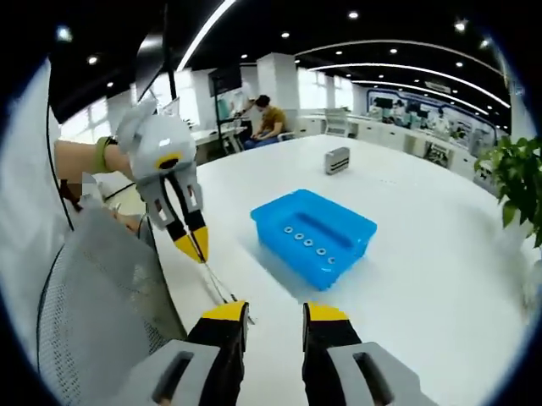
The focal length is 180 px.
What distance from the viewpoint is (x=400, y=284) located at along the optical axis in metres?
0.194

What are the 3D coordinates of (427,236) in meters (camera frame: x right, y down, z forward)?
(0.305, 0.039, 0.256)

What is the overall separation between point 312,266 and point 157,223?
190 mm

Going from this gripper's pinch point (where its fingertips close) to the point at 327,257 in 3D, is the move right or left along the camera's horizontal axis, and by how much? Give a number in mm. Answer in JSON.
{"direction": "right", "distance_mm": 76}

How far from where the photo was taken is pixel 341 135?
99.21 inches

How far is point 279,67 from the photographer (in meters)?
2.791

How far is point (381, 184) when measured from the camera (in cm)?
44.1

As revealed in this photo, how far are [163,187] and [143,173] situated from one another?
0.046 meters

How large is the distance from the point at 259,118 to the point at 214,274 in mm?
2418

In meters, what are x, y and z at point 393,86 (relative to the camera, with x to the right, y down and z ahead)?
(3.856, -4.187, 3.604)

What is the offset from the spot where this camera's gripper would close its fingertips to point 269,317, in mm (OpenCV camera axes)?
(-8, 58, 62)

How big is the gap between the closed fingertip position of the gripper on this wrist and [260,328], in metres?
0.086

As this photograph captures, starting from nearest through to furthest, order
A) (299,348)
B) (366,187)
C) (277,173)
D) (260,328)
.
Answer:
(299,348) < (260,328) < (366,187) < (277,173)

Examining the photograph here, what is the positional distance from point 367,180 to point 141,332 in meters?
0.599

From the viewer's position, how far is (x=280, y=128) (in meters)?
2.007

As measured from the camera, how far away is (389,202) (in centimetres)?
36.3

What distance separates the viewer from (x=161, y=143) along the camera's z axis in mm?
131

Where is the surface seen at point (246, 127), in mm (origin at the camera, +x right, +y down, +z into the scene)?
(-362, -1220, 2210)

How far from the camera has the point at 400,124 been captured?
3705 millimetres

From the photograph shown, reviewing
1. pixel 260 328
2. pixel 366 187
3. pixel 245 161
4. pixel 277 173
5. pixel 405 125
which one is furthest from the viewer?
pixel 405 125

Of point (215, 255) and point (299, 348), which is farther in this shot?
point (215, 255)

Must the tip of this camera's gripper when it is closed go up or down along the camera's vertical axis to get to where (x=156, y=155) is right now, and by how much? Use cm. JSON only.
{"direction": "up", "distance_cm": 11.8}

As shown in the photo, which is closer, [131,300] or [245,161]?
[131,300]

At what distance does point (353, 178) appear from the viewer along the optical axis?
48.3 cm

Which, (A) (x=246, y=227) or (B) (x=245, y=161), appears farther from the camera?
(B) (x=245, y=161)

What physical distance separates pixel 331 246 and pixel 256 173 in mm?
383

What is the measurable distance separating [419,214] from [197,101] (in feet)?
15.003
